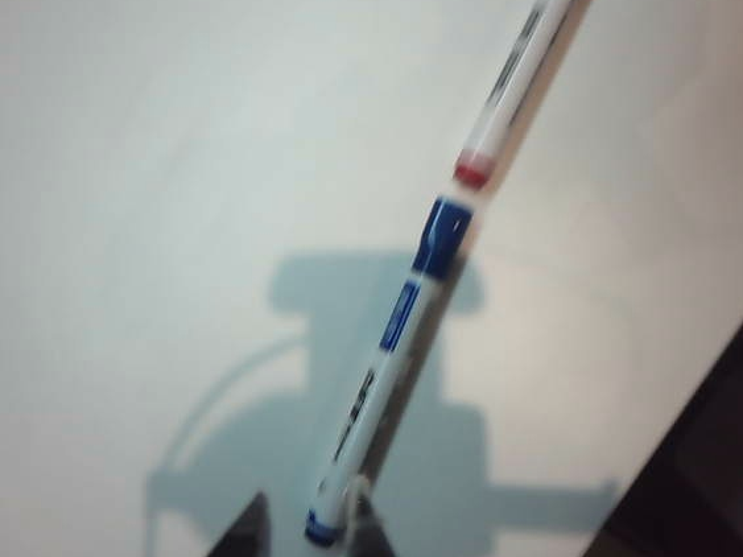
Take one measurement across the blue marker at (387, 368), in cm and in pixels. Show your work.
Real size: about 14.4 cm
Endpoints: (316, 543), (456, 202)
Size in pixels = sqrt((456 - 316)^2 + (543 - 202)^2) = 369 px
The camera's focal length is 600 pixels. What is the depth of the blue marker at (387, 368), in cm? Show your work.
Distance = focal length * real size / size in pixels = 600 * 14.4 / 369 = 23.4 cm
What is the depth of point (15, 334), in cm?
27.8
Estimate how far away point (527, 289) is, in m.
0.239
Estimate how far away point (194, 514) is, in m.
0.258
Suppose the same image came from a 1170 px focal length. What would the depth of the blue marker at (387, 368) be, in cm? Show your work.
Distance = focal length * real size / size in pixels = 1170 * 14.4 / 369 = 45.7 cm
